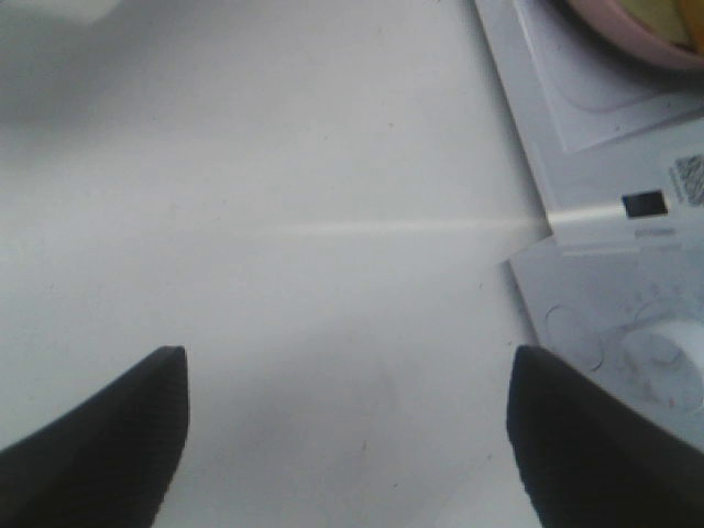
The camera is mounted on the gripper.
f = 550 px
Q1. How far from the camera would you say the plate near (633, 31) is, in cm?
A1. 25.4 centimeters

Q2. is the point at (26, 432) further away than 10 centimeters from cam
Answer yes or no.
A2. yes

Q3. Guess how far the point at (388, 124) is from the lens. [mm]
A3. 306 millimeters

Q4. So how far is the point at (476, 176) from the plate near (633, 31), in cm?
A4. 10.6 centimeters

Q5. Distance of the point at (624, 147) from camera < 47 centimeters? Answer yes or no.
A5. yes

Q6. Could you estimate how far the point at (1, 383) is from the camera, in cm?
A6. 23.6 centimeters

